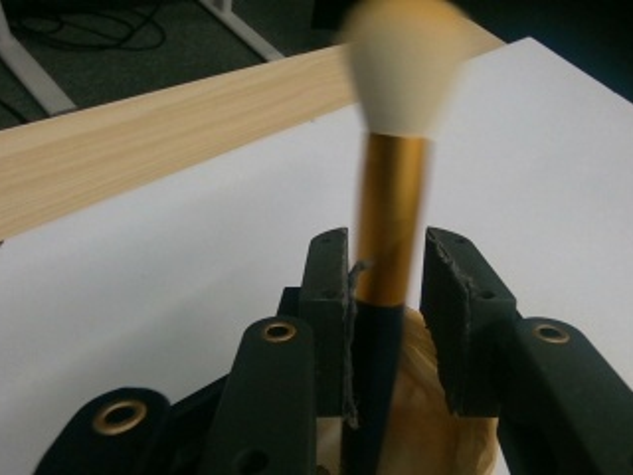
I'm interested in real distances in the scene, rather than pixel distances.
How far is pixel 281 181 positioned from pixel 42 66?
4.463 ft

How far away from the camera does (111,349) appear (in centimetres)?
18.7

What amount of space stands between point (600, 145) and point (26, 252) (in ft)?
1.530

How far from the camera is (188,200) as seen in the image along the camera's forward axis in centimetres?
24.5

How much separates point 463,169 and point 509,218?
0.052 meters

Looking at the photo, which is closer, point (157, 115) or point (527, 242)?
point (527, 242)

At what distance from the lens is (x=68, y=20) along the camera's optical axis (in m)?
1.453

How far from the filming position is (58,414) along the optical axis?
16.8cm

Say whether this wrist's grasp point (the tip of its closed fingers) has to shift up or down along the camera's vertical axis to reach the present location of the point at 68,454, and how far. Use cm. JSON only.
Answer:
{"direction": "down", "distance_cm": 1.9}

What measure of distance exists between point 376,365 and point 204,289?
0.139 m

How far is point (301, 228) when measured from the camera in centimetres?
25.1

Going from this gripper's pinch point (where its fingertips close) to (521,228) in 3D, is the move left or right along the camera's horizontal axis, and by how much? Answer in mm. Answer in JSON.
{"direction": "right", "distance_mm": 128}

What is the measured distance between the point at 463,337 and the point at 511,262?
0.222 m

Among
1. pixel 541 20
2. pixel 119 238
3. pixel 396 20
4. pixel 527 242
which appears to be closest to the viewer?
pixel 396 20

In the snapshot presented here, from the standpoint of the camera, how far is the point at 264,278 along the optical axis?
225mm

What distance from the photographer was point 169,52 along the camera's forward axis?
4.857 ft

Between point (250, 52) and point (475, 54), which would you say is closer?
point (475, 54)

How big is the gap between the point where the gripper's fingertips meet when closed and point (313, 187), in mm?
167

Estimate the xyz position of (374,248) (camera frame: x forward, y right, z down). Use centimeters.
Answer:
(8.7, 1.2, 0.2)

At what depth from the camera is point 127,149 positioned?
287 millimetres

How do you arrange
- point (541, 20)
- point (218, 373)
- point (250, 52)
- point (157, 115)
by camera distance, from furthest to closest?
point (250, 52)
point (541, 20)
point (157, 115)
point (218, 373)

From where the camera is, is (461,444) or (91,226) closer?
(461,444)

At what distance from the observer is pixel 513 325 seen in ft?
0.229

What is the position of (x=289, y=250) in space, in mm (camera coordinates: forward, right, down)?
(239, -14, 7)

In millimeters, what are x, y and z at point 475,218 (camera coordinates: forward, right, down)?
(291, 111, -13)

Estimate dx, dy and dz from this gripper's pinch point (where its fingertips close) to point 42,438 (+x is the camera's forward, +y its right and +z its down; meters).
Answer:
(0.050, -0.117, 0.065)

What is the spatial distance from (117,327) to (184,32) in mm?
1635
